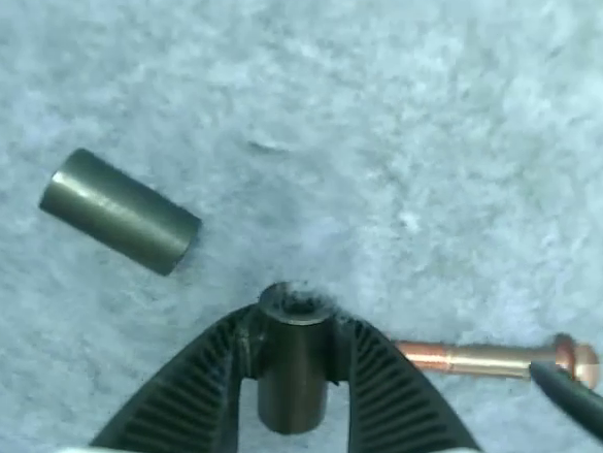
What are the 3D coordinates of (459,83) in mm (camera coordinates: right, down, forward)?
(37, -34, 109)

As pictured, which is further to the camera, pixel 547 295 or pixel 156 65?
pixel 547 295

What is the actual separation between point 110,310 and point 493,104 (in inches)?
4.88

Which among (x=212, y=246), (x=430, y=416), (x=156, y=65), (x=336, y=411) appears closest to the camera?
(x=430, y=416)

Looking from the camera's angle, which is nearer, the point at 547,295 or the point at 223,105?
the point at 223,105

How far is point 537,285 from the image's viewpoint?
13.8 centimetres

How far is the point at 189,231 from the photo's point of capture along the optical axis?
0.386 feet

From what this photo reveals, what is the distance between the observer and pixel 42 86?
0.368ft

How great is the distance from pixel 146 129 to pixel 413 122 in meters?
0.066

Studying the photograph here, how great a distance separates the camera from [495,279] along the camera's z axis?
0.137m

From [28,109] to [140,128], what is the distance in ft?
0.087

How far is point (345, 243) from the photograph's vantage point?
0.132 meters

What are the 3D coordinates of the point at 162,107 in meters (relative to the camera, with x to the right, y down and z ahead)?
(-0.033, -0.029, 0.114)

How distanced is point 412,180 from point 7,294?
0.409 ft

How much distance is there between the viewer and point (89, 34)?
106 millimetres

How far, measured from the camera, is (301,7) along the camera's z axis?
102 mm

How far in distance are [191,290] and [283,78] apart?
6.9 centimetres

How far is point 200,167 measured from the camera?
0.122 m

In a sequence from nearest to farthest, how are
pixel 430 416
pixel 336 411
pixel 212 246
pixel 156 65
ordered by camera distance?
1. pixel 430 416
2. pixel 156 65
3. pixel 212 246
4. pixel 336 411

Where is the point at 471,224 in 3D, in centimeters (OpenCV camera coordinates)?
(4.8, -0.1, 12.8)

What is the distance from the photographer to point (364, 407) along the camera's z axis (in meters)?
0.090

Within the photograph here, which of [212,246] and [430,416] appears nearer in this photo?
[430,416]
